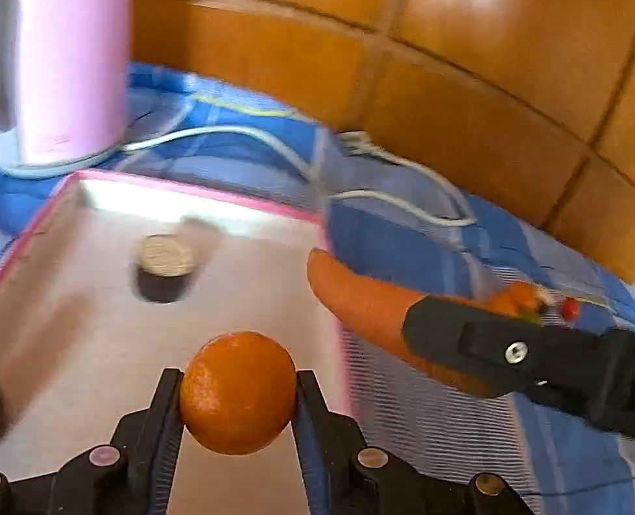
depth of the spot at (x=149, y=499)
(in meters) Approx. 0.062 meters
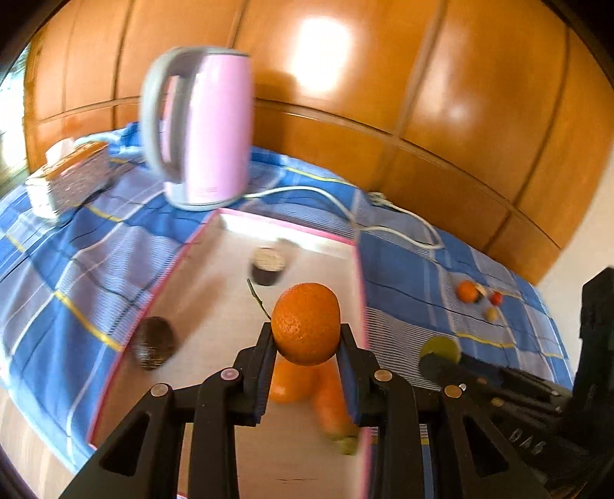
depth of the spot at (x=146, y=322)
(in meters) Approx. 0.144 meters
